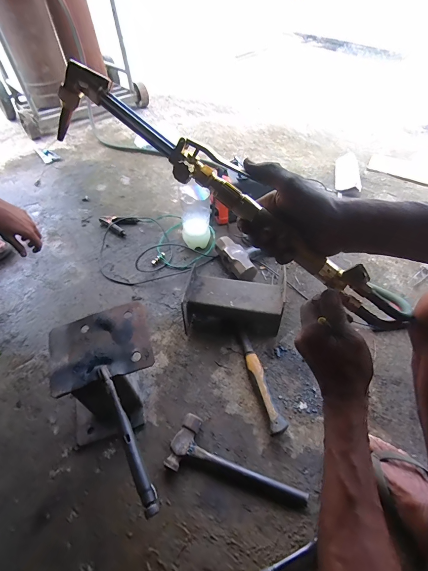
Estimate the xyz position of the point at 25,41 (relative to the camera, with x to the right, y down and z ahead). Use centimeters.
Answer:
(-85.7, -111.0, 136.2)

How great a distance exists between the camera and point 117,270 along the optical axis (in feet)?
3.103

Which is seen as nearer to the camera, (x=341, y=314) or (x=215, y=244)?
(x=341, y=314)

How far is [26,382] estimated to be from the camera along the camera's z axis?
2.326 feet

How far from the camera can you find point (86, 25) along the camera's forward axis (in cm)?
153.3

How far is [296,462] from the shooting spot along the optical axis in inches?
22.74

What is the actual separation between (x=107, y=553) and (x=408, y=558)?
49.4 centimetres

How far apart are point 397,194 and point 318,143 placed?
1.996ft

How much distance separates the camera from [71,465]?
59.3cm

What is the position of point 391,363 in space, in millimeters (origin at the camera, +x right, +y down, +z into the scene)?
(410, 180, 691)

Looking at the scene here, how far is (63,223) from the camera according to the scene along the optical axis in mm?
1102

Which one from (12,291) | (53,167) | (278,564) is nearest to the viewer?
(278,564)

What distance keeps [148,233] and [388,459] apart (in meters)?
0.897

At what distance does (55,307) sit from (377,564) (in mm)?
867

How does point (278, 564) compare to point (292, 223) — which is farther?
point (278, 564)

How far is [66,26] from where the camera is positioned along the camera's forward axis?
141.1cm

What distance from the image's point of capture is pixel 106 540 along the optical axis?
51.8 cm

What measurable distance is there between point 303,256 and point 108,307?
661mm

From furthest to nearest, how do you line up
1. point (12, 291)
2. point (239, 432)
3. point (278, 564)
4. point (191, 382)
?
point (12, 291), point (191, 382), point (239, 432), point (278, 564)

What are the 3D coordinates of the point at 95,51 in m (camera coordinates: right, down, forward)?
(-0.650, -1.286, 1.642)

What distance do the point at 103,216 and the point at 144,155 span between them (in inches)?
19.40

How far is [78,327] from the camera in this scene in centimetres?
52.8

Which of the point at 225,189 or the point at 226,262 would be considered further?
the point at 226,262
